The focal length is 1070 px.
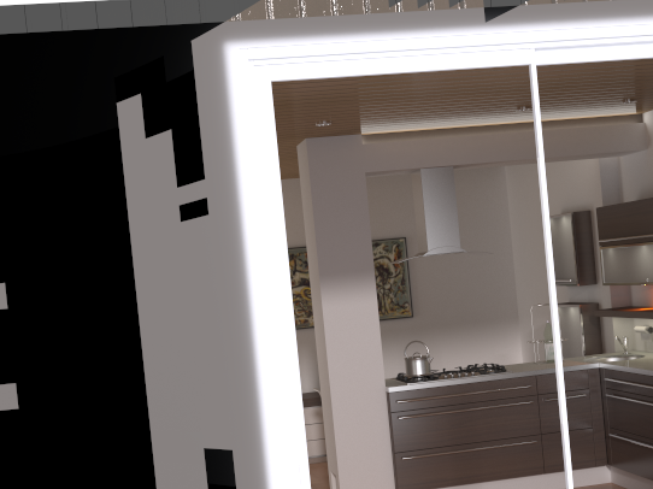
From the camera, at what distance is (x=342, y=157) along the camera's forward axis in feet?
24.8

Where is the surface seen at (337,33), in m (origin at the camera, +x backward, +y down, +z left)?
(-4.05, -0.79, -0.04)

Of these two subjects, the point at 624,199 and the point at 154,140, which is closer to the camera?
the point at 154,140

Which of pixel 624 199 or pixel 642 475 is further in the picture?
pixel 624 199

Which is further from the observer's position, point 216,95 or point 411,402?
point 411,402

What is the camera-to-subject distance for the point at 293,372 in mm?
3992

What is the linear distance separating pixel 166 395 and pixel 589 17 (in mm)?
2186

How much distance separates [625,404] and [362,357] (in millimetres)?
1864

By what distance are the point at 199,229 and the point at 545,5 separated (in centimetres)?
160

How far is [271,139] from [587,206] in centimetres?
526

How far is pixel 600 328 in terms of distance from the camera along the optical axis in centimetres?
866

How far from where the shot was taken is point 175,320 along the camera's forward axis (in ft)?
12.8

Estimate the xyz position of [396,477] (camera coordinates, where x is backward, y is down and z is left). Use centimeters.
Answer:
(-746, 165, -50)

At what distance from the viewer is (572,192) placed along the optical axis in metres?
8.99

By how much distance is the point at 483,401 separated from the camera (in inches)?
300

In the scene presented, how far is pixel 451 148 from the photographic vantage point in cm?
772

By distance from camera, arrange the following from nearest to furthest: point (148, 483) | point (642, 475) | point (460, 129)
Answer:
point (148, 483)
point (642, 475)
point (460, 129)

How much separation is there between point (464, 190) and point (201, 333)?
7.19 meters

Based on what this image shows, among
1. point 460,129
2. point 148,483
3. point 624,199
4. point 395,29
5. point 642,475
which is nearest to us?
point 148,483

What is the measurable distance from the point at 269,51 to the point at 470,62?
0.78 metres

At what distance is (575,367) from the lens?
305 inches

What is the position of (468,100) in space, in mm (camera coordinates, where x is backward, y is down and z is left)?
(-6517, -863, -851)

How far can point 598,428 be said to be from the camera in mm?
7763
